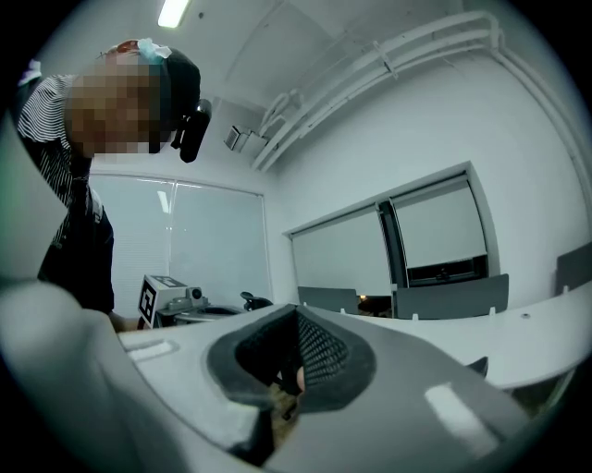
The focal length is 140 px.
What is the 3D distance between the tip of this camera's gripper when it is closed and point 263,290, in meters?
1.798

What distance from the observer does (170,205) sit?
1206 millimetres

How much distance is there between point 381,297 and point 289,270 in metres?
1.272

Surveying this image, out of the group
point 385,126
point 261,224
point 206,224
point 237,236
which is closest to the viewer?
point 385,126

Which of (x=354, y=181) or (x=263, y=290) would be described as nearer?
(x=354, y=181)

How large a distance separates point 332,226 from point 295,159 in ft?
3.956

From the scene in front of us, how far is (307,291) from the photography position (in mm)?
1611

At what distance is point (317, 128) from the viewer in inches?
64.41

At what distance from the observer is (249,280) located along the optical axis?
5.369ft

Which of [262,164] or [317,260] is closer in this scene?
[317,260]

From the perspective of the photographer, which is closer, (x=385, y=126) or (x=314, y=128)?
(x=385, y=126)

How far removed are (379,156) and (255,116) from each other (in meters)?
2.334

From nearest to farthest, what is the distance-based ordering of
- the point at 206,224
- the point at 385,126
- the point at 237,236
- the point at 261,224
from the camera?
the point at 385,126 < the point at 206,224 < the point at 237,236 < the point at 261,224

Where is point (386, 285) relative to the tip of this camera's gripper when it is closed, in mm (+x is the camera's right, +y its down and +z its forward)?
(832, 403, 1008)

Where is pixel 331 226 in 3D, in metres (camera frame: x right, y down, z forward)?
(0.412, -0.105, 1.609)

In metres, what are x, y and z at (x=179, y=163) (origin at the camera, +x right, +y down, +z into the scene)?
(-1.457, -0.898, 1.318)

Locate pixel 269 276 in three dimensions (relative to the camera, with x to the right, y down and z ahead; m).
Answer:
(-0.366, 0.557, 1.823)

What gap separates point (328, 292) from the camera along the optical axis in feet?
4.525

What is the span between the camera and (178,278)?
1.141m

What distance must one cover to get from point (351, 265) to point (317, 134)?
1.735 meters

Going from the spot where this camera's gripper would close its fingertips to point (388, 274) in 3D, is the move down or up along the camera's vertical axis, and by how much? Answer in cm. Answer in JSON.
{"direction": "down", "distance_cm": 30.4}

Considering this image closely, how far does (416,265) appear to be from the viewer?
38.01 inches

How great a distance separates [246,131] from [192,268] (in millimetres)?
1930

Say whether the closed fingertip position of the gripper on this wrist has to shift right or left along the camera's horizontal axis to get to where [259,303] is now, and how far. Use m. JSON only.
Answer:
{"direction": "left", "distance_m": 0.218}

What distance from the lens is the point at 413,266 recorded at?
98.2cm

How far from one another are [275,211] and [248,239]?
63.2cm

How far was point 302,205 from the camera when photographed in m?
1.816
